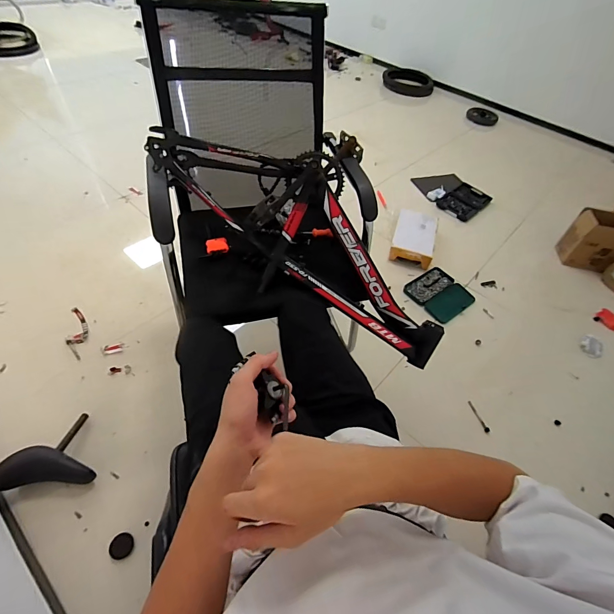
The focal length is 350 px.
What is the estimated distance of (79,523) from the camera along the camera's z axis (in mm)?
924

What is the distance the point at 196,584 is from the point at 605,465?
1.350 m

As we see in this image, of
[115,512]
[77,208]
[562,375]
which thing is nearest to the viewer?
[115,512]

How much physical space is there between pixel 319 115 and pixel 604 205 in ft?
5.107

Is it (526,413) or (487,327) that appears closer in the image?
(526,413)

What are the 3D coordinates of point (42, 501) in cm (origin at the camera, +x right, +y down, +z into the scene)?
(-69.4, 51.2, 93.9)

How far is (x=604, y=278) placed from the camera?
1.613 meters

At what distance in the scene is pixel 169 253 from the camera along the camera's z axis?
2.561 feet

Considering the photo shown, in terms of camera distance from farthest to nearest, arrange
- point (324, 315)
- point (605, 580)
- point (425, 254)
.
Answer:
point (425, 254) → point (324, 315) → point (605, 580)

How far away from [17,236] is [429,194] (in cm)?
213.2

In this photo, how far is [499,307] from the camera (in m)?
1.541

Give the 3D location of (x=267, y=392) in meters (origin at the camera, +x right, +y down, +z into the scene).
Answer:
(-0.045, 0.099, 0.407)

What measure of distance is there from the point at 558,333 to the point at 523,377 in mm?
342

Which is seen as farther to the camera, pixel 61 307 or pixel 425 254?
pixel 425 254

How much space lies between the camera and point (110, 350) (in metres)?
1.233

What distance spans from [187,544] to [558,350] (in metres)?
1.584

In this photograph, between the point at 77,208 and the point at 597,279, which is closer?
the point at 597,279

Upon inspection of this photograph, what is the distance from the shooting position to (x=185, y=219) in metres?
1.072

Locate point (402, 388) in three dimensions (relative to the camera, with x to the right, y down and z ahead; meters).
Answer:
(0.331, 0.278, 1.184)

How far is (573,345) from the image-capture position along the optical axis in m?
1.445

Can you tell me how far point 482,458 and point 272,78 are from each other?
106.6 cm

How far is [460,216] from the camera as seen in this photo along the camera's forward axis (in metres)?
1.902

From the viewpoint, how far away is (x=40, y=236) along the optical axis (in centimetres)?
166.4
